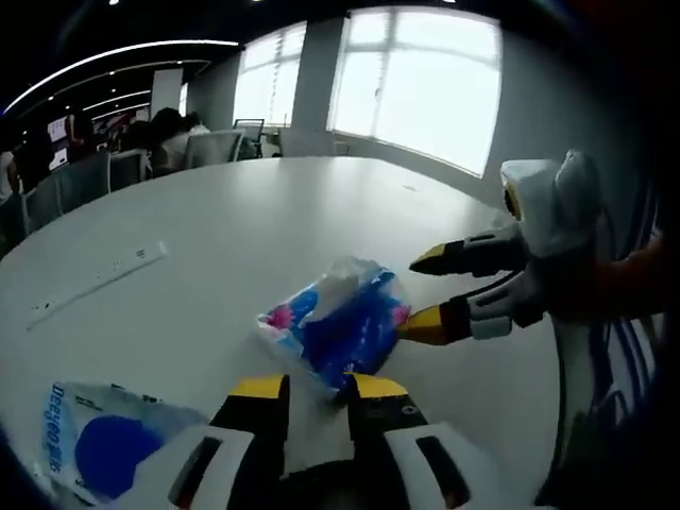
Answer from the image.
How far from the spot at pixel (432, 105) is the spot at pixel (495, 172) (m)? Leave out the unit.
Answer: 0.794
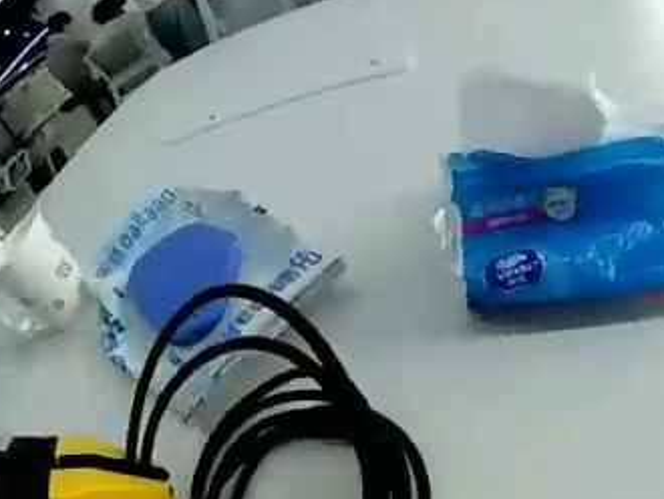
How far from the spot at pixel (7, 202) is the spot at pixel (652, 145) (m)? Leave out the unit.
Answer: 4.737
